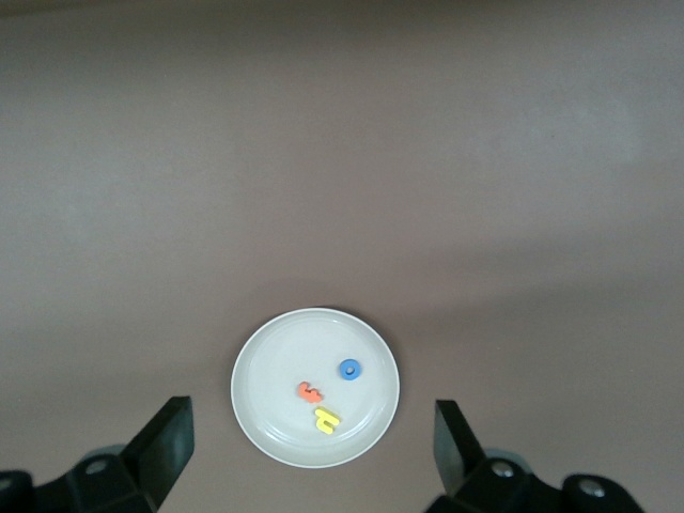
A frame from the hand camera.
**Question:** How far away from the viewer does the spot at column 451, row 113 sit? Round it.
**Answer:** ~48 centimetres

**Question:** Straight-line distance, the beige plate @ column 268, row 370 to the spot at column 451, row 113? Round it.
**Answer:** ~37 centimetres

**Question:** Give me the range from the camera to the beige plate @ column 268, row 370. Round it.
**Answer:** ~50 centimetres

